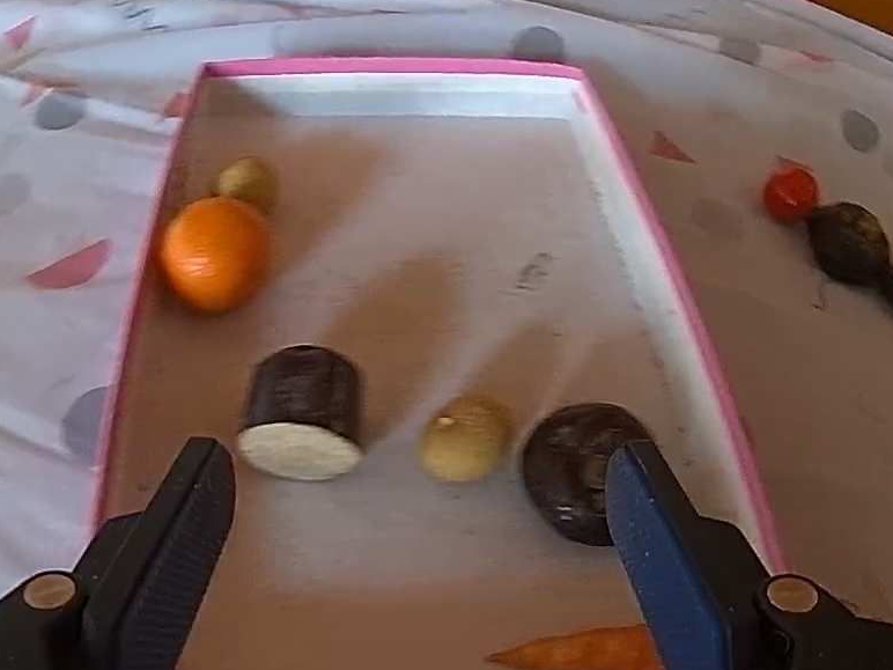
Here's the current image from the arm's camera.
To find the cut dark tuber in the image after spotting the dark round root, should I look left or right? left
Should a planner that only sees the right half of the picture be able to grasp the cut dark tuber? no
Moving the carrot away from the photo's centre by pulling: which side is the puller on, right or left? right
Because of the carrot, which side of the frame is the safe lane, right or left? left
